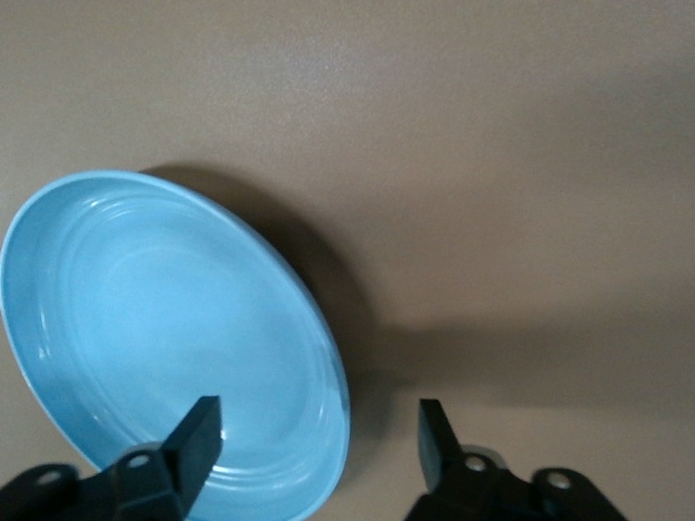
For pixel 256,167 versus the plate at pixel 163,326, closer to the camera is pixel 256,167.
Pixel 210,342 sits 0.21 m from the camera.
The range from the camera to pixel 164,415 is 0.24 m.
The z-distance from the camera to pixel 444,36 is 0.13 m.
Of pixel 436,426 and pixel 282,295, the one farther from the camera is pixel 282,295.
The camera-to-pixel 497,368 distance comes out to 0.17 m.
